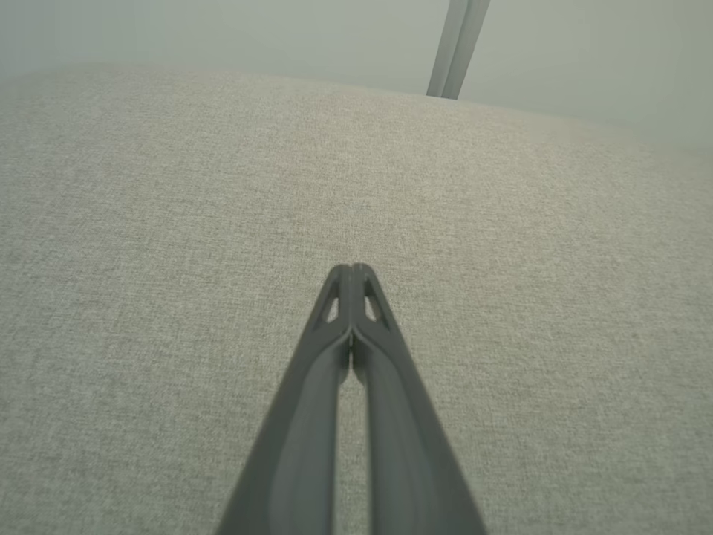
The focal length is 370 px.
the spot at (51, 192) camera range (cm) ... 19.7
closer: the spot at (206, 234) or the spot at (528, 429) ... spot at (528, 429)
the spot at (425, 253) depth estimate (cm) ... 20.5
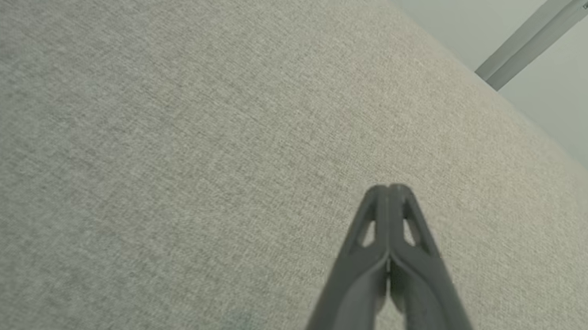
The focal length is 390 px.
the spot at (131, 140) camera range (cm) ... 16.3
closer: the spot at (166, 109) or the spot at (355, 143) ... spot at (166, 109)
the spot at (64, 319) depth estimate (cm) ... 12.7
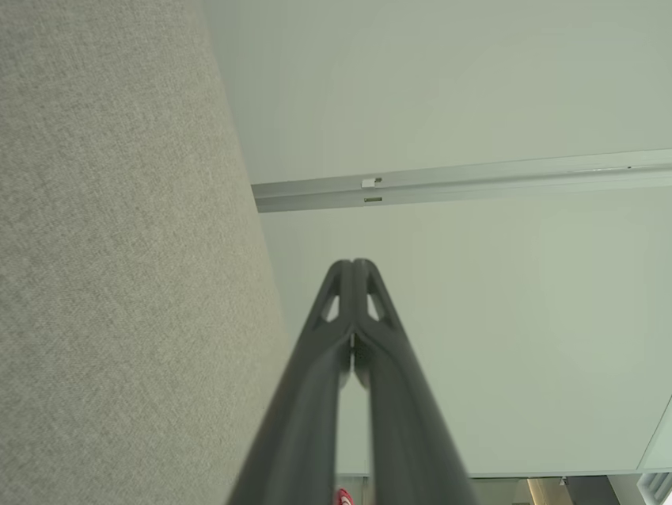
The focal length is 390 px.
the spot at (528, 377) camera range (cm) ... 87.6
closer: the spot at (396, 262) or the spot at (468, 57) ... spot at (468, 57)
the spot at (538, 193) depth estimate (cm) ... 66.1
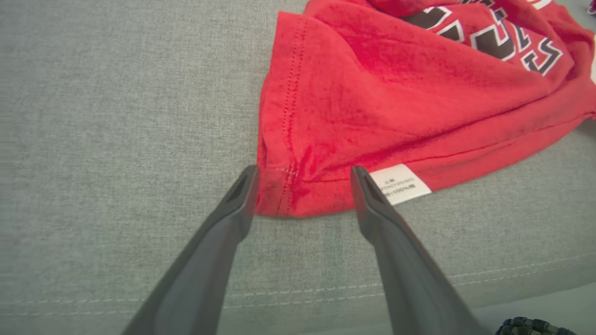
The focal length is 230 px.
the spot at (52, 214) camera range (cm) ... 10.7
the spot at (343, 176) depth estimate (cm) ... 13.0
